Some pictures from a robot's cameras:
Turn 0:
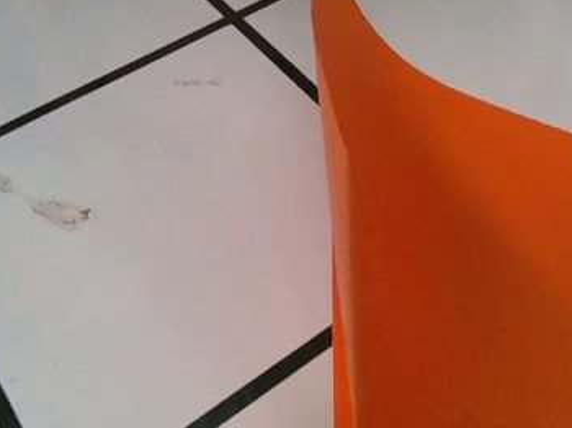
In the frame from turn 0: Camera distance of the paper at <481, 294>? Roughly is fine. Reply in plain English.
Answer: Roughly 13cm from the viewpoint.
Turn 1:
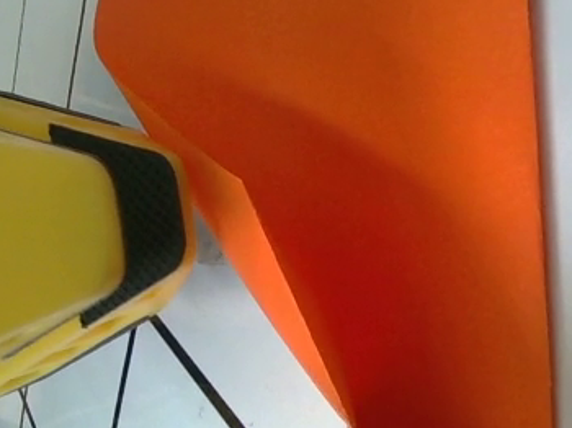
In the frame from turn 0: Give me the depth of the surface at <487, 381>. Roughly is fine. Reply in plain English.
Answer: It's roughly 12cm from the lens.
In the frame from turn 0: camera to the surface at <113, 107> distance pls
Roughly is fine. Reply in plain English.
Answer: 18cm from the camera.
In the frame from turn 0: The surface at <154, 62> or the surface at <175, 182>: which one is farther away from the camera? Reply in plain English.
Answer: I'd go with the surface at <154, 62>.
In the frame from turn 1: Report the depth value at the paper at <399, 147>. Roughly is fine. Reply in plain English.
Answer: 10cm, roughly.
